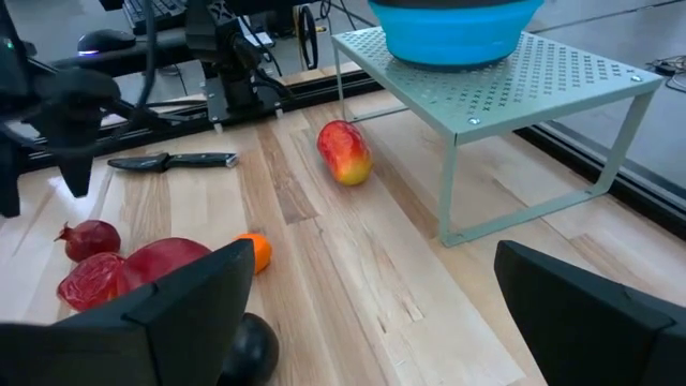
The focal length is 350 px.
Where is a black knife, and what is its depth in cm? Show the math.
Pixel: (161, 162)
Opposite edges: (110, 165), (237, 157)
Apparent span = √((237 - 110)² + (165 - 157)²) = 127 px
True span ≈ 19.5 cm
Distance from the camera = focal length · true span / apparent span = 350 · 19.5 / 127 = 53.7 cm
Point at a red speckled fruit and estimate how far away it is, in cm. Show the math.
Pixel: (341, 145)
Opposite edges: (326, 163), (365, 141)
Apparent span = √((365 - 326)² + (163 - 141)²) = 45 px
True span ≈ 5.6 cm
Distance from the camera = focal length · true span / apparent span = 350 · 5.6 / 45 = 43.6 cm
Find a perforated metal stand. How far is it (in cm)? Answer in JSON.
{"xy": [553, 80], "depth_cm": 32.7}
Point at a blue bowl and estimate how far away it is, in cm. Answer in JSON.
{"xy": [444, 38], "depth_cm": 32.0}
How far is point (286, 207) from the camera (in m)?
0.425
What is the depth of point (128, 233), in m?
0.412
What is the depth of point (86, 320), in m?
0.060
